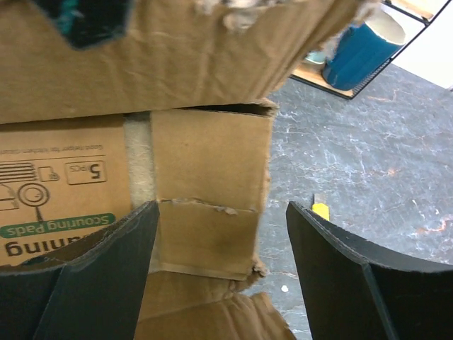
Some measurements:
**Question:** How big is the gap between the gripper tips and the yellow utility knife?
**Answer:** 24.7 centimeters

